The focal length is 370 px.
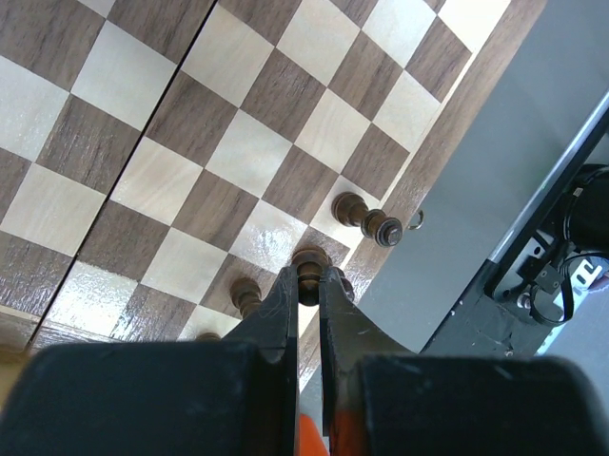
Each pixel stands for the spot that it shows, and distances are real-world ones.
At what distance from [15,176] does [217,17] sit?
3.96 inches

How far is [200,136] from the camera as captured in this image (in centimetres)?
16.1

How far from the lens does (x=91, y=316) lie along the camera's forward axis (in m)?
0.17

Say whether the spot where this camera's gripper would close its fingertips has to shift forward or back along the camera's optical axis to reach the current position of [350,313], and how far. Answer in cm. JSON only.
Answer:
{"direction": "back", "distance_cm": 5.3}

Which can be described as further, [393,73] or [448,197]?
[448,197]

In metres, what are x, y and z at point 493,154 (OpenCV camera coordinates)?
(0.126, -0.051, 0.253)

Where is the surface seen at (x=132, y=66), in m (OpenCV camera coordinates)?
(-0.069, -0.063, 0.144)

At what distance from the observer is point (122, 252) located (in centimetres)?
16.4

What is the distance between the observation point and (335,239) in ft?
0.66

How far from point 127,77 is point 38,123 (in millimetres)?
37

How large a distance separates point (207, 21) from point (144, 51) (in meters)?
0.03

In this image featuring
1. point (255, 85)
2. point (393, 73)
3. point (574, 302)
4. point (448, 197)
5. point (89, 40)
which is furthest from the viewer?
point (574, 302)

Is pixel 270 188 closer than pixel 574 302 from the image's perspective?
Yes

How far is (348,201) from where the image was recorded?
0.607ft

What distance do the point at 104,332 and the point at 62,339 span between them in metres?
0.02

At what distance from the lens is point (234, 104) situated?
0.16m

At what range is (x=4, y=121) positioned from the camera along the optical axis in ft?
0.45

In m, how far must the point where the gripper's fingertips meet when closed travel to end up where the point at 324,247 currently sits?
0.05

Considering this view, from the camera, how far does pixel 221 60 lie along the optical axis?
15.4 cm

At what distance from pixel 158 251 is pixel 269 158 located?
0.07m

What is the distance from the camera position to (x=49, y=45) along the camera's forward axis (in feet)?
0.44

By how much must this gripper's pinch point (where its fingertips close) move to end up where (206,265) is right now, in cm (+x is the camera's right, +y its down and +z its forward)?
(-5.1, -0.1, 3.1)

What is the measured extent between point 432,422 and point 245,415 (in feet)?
0.05

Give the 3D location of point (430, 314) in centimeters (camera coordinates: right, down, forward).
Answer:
(9.1, 6.5, 27.8)

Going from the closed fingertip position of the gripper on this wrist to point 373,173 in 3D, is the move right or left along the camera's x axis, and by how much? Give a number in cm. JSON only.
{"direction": "right", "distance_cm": 3.3}

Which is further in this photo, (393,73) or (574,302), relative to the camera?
(574,302)

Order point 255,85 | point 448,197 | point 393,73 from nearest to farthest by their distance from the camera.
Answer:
point 255,85 < point 393,73 < point 448,197
